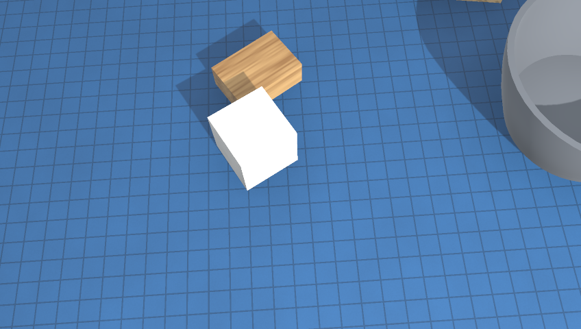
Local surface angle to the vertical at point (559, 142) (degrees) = 7°
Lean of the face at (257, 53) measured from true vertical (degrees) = 90°
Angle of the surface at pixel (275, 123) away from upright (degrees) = 90°
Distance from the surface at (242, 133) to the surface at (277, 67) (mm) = 64 mm
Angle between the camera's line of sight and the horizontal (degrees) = 66°
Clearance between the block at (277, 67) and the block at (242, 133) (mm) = 8 mm
